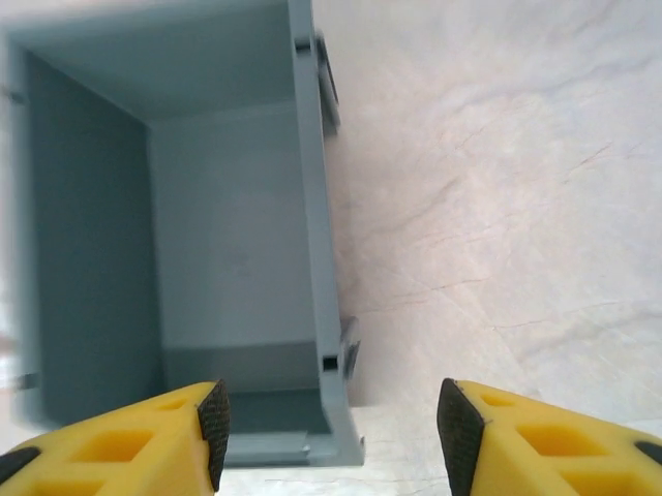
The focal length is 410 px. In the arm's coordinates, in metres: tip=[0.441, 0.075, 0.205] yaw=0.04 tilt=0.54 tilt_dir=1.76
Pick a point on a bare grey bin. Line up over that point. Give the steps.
Bare grey bin: at (176, 250)
Spot straight below the gripper: (348, 347)
Offset right in the image ≈ -0.130 m
Offset up in the image ≈ 0.051 m
Image right, in the arm's axes = (cos(yaw), sin(yaw)) = (cos(0.04), sin(0.04)) = (0.999, 0.040)
Image up, in the arm's axes = (-sin(yaw), cos(yaw)) = (-0.040, 0.999)
Move = offset right * image right + offset up * image up = -0.130 * (0.999, 0.040) + 0.051 * (-0.040, 0.999) = (-0.132, 0.046) m
New position = tip + move = (0.441, 0.075) + (-0.132, 0.046) = (0.309, 0.121) m
Length of the move = sqrt((-0.132)^2 + 0.046^2) = 0.140 m
Lined up already (within 0.02 m)? 0.140 >= 0.02, so no
